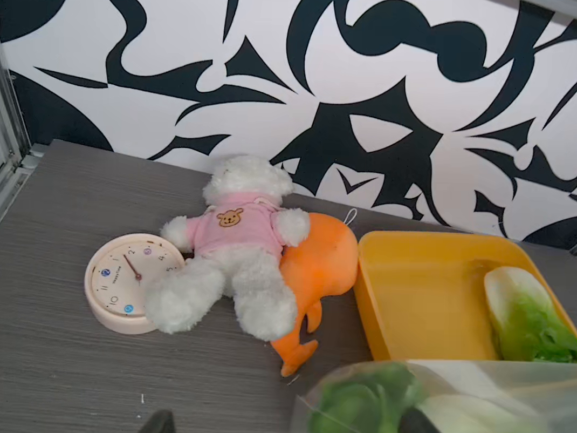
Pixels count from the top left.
Prompt: If I drag the orange plush toy located at (320, 264) straight away from the small clock located at (132, 259), which way does it move in the image, left or right?
Response: Right

Prompt: Is the small clock located at (132, 259) in the direction the gripper goes when it moves right in the camera image?
Response: No

